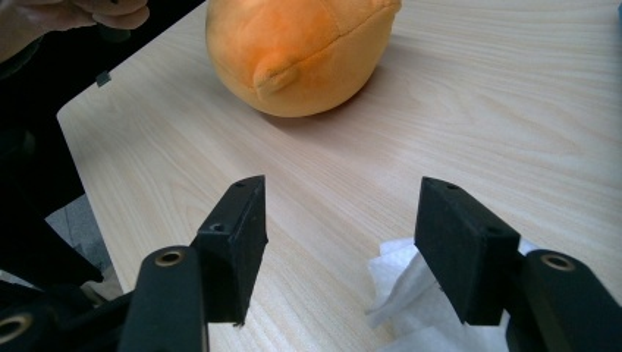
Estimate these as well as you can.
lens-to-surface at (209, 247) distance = 7 cm.
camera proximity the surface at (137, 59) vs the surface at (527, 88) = The surface at (527, 88).
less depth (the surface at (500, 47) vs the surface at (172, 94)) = The surface at (500, 47).
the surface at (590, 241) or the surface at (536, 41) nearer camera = The surface at (590, 241).
